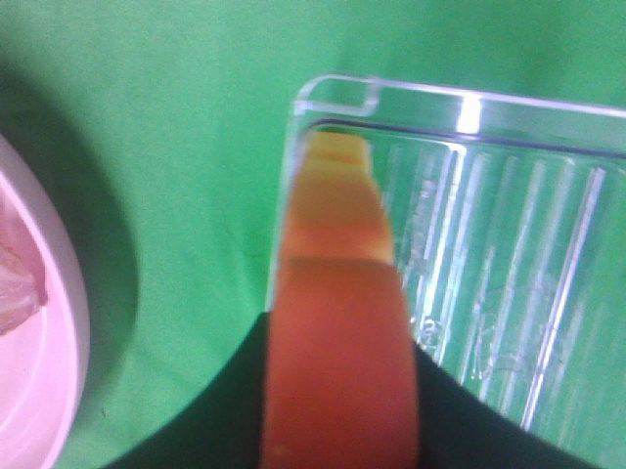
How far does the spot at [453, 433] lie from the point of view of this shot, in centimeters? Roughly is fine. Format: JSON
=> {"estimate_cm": 7}
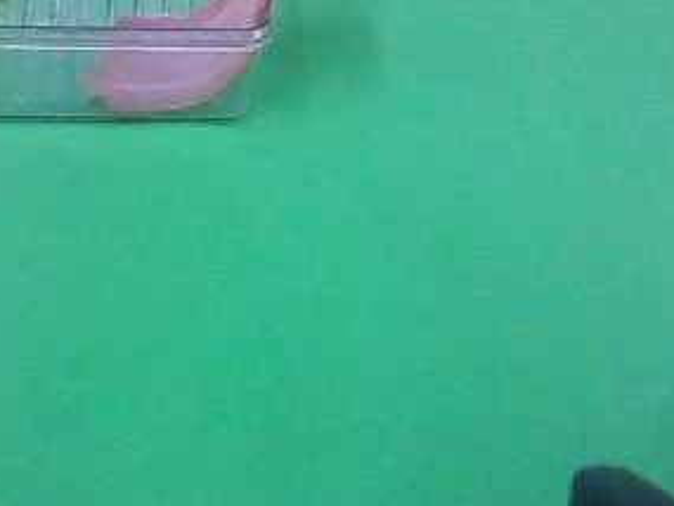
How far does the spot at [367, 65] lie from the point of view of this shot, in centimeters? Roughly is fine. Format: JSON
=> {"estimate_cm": 45}
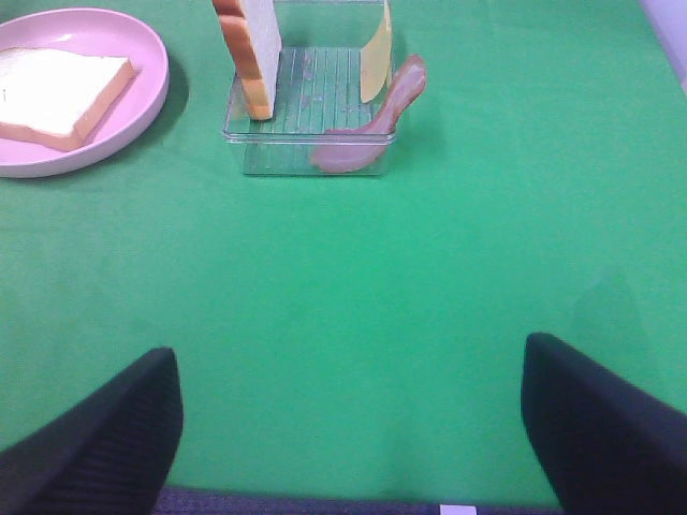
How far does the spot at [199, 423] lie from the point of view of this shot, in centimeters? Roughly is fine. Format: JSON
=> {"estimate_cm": 32}
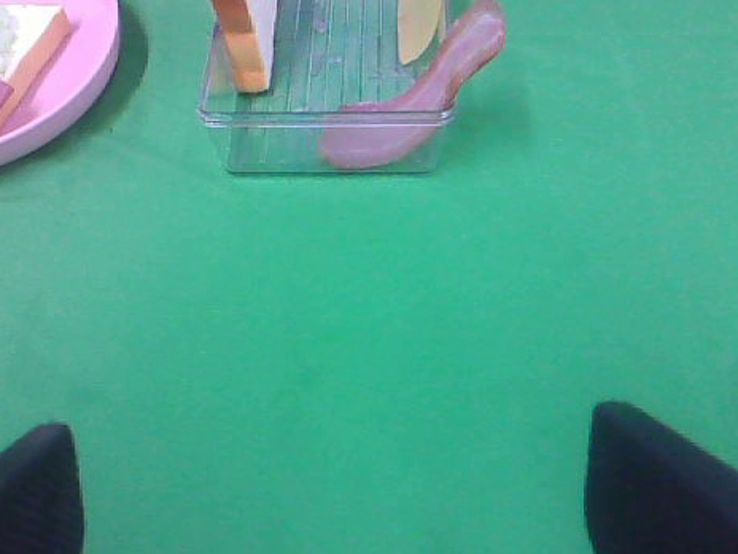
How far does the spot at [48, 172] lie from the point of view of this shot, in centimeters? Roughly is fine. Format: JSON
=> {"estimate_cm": 44}
